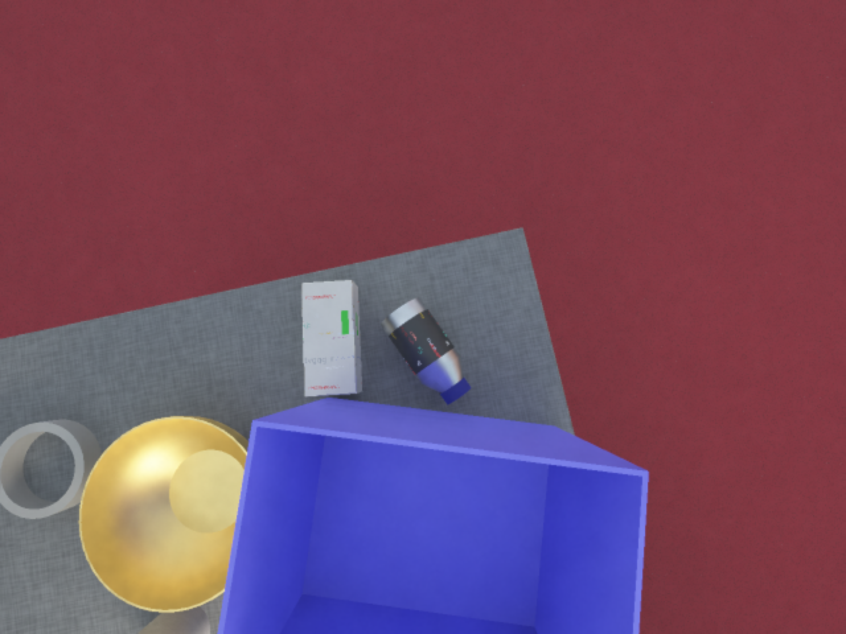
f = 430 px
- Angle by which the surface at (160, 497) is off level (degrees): 35°
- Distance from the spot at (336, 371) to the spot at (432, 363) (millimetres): 96 millimeters
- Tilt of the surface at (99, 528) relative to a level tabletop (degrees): 78°
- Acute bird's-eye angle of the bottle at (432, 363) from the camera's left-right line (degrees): 55°
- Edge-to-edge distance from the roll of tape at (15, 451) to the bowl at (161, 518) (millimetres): 43 millimeters
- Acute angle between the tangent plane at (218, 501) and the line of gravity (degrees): 90°
